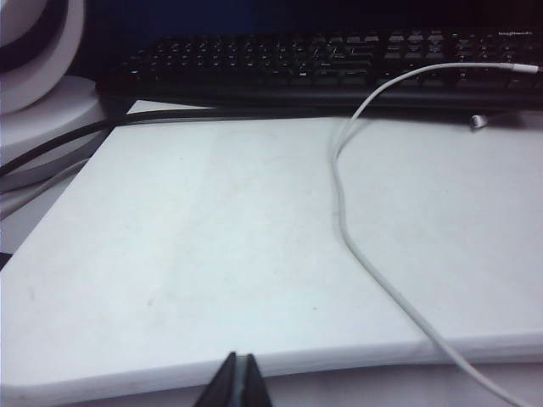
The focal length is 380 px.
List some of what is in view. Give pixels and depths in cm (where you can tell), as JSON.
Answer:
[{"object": "keyboard", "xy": [322, 59], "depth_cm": 37.7}, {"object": "cable", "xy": [340, 196]}]

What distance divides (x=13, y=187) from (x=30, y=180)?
15 millimetres

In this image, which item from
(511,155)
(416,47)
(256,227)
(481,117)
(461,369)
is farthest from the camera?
(416,47)

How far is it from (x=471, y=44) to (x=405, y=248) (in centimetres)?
25.0

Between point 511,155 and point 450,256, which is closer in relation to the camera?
point 450,256

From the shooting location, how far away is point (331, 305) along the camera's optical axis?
0.19 metres

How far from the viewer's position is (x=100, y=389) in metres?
0.16

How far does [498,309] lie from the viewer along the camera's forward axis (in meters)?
0.18

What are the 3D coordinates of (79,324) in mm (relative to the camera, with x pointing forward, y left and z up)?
(185, 95, -57)

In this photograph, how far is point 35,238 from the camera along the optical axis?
9.31 inches

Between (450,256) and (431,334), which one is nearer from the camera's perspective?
(431,334)

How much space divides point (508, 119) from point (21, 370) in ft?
1.21

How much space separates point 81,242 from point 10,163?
0.571 feet

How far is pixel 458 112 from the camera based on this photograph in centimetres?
32.3

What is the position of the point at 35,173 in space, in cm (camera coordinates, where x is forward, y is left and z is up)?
(36.4, 22.9, 2.9)

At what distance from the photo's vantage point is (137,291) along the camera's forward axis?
199mm

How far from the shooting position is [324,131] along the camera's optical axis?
32.8 cm

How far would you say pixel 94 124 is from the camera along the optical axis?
1.185ft
